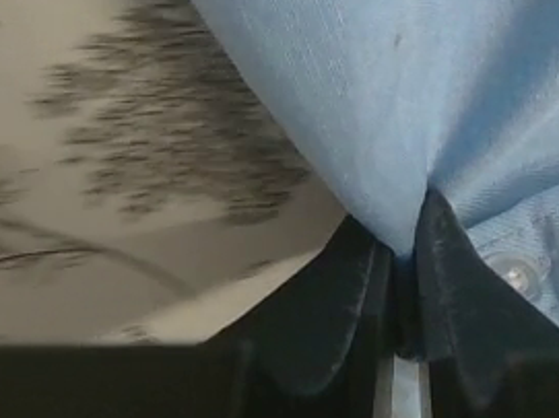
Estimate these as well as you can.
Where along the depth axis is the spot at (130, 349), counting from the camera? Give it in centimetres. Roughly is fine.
4 centimetres
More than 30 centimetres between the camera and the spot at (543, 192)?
no
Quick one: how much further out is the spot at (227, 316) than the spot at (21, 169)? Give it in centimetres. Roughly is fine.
3 centimetres
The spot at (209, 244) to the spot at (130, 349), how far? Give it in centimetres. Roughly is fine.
10 centimetres
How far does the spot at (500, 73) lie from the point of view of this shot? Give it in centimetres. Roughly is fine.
12 centimetres
